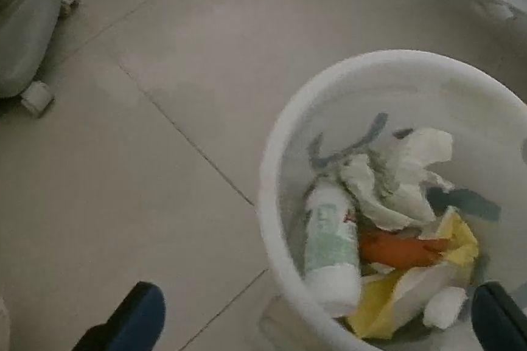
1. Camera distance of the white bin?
approximately 17.7 cm
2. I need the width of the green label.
approximately 3.4 cm
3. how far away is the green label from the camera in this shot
approximately 24.8 cm
